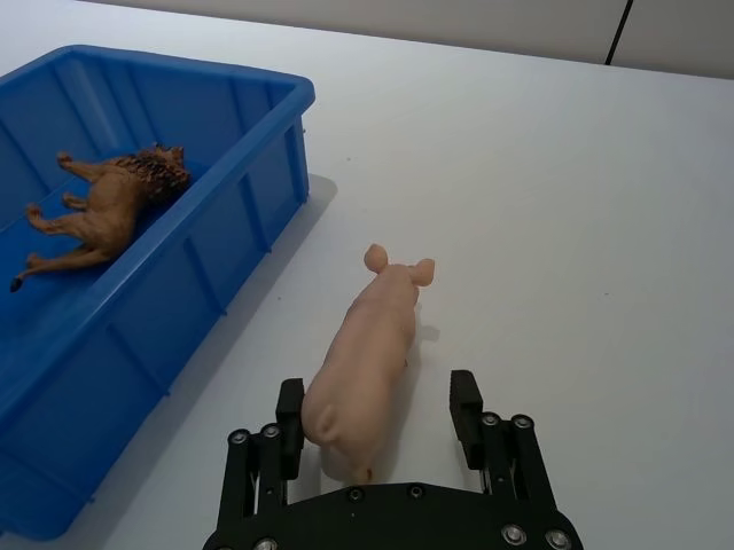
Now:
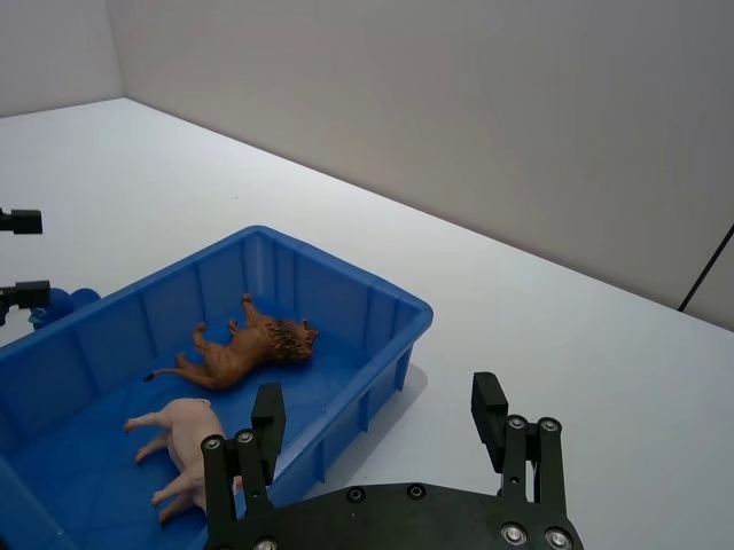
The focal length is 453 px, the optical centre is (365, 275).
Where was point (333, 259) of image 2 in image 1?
[176, 60]
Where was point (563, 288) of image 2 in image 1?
[476, 69]
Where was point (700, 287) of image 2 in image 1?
[621, 29]
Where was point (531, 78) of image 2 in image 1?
out of view
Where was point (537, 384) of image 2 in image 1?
[462, 163]
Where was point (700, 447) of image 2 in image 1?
[643, 181]
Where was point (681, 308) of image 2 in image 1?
[608, 61]
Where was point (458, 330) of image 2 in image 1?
[364, 132]
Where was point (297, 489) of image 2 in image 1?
[185, 324]
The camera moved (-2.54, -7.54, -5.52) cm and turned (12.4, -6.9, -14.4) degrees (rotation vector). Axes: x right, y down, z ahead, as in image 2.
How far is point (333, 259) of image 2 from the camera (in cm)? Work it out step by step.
Match in image 1: (176, 60)
Lens distortion: small
With the camera's turn undone = (176, 60) rotated by (-12.4, 6.9, 14.4) degrees = (290, 146)
Parallax in y = 146 − 259 = -113 px
Pixels from centre = 146 − 275 = -129 px
Depth = (focal length × move down − pixels from centre × move ahead) / parallax = (453 × (-7.54) − (-129) × (-5.52)) / (-113) = (-3415.62 − 712.08) / (-113) = -4127.7 / (-113) = 36.5 cm
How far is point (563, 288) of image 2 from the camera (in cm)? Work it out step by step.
Match in image 1: (476, 69)
Lens distortion: small
With the camera's turn undone = (476, 69) rotated by (-12.4, 6.9, 14.4) degrees = (562, 210)
Parallax in y = 210 − 288 = -78 px
Pixels from centre = 210 − 275 = -65 px
Depth = (focal length × move down − pixels from centre × move ahead) / parallax = (453 × (-7.54) − (-65) × (-5.52)) / (-78) = (-3415.62 − 358.8) / (-78) = -3774.42 / (-78) = 48.4 cm
